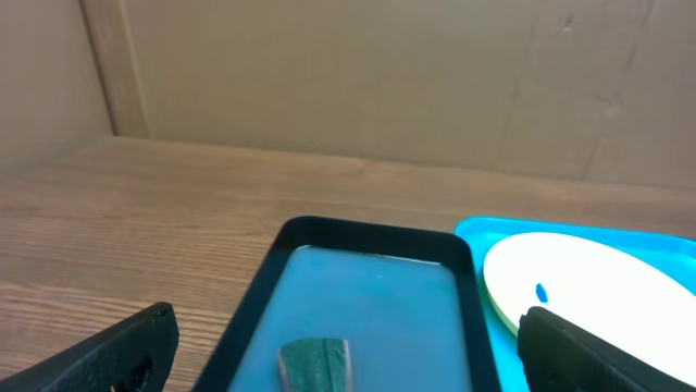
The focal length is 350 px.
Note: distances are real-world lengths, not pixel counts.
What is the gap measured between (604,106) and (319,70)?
17.47 inches

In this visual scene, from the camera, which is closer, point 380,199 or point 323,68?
point 380,199

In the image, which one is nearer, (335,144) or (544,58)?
(544,58)

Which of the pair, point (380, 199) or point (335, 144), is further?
point (335, 144)

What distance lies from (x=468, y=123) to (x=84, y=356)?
0.58 meters

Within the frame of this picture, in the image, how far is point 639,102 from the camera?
522 mm

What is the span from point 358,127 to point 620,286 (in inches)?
16.53

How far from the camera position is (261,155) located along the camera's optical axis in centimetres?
61.9

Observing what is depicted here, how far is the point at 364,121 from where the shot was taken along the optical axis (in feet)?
1.97

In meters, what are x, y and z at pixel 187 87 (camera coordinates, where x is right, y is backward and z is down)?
(-0.292, -0.632, -0.196)

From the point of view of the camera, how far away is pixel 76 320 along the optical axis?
29.5cm

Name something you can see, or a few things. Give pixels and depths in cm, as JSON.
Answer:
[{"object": "plate", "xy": [588, 284], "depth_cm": 35.0}]

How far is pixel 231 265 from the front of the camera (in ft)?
1.20

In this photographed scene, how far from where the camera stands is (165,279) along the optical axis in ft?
1.13

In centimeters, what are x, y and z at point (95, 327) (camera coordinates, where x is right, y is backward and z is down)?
(-21.2, -29.1, 10.8)

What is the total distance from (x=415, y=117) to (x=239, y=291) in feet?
1.30

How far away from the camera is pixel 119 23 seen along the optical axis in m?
0.60

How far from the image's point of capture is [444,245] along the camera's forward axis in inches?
14.12
